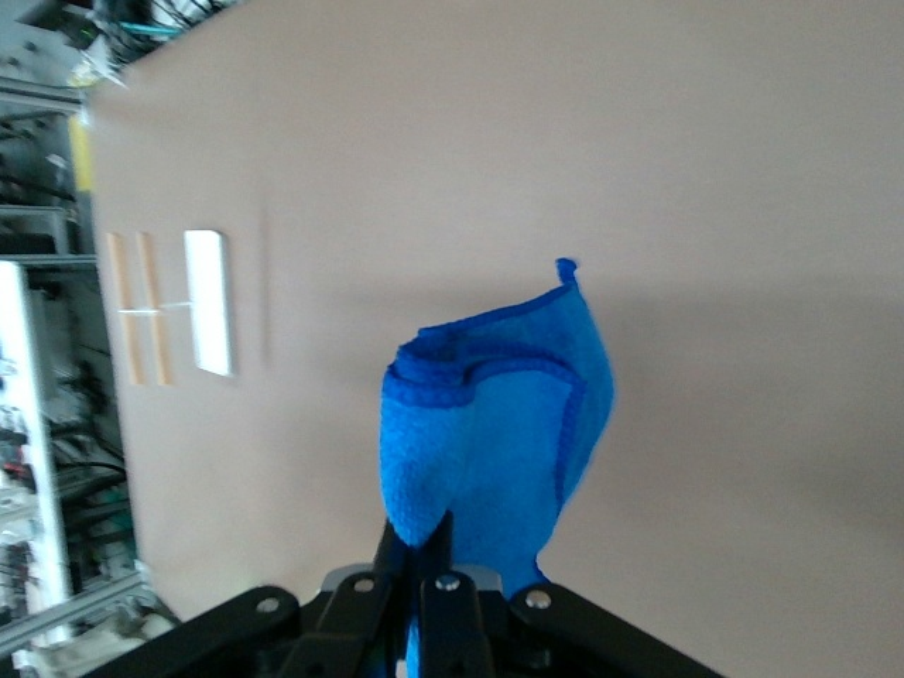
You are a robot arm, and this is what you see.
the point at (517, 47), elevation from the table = 0.0cm.
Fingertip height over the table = 32.0cm.
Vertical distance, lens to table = 42.6cm.
